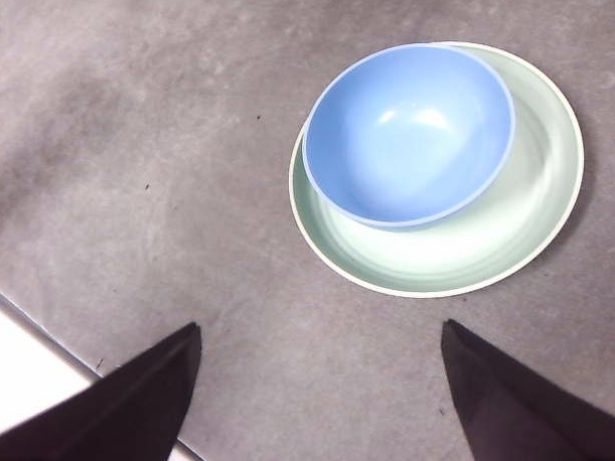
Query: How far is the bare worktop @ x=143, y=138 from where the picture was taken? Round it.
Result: 45 cm
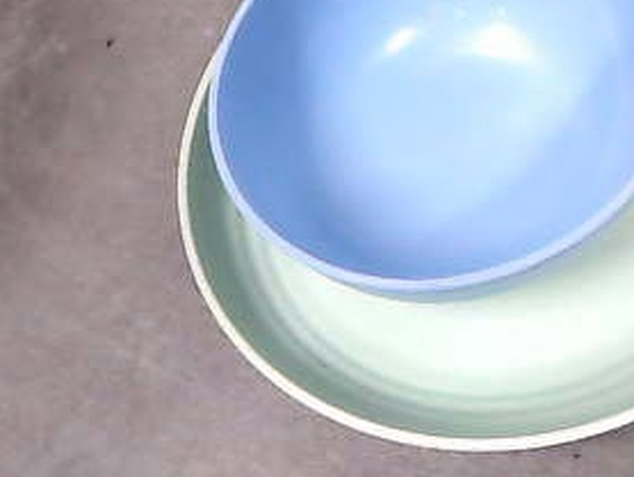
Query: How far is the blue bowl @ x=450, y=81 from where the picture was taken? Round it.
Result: 36 cm
